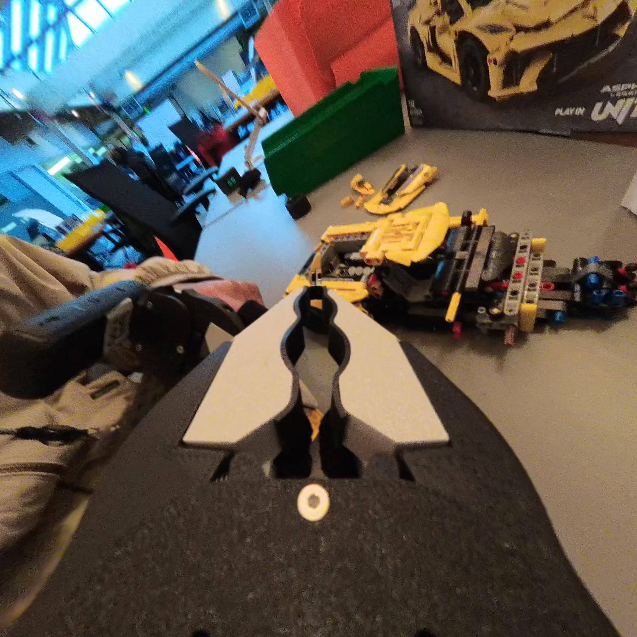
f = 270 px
- Let me know whether the black wheel near (x=298, y=206) is farther from the camera than 0.81 m. Yes or no?
- No
- How far does the red bag near (x=327, y=44) lie from the point of view of this shot in m? Roughly is fine.
- 0.58 m from the camera.
- How far does the camera sit from the loose yellow car panel near (x=399, y=189) in m? Roughly is fine.
- About 0.37 m.
